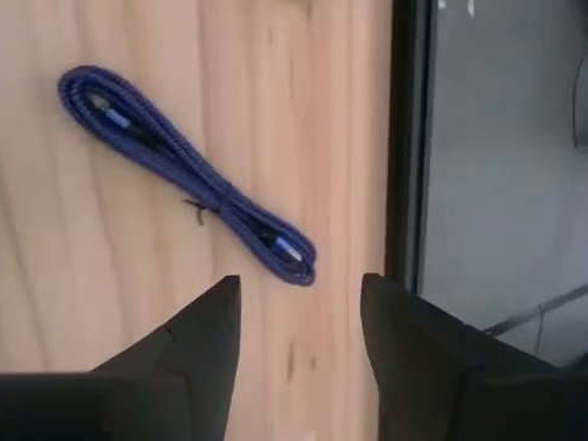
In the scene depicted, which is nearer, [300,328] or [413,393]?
[413,393]

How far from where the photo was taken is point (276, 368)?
0.848 ft

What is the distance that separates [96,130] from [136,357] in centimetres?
13.7

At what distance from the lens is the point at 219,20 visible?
0.650ft

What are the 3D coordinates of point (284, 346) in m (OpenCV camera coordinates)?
(-0.006, 0.082, 0.260)

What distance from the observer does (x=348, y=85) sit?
0.819 feet

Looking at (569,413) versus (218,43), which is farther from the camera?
(218,43)

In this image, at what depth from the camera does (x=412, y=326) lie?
0.078 meters

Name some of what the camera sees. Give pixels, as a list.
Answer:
- bundled blue USB cable [186, 173]

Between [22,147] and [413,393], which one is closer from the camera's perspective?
[413,393]

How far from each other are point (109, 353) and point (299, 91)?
0.176 m

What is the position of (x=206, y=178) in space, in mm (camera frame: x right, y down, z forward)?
(-44, -21, 196)

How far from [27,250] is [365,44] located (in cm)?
22.0

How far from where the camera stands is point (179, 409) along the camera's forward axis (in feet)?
0.168

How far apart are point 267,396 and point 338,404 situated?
6.8cm

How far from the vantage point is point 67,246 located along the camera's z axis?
177 mm

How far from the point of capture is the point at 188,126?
7.82 inches

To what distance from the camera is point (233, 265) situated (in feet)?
0.746
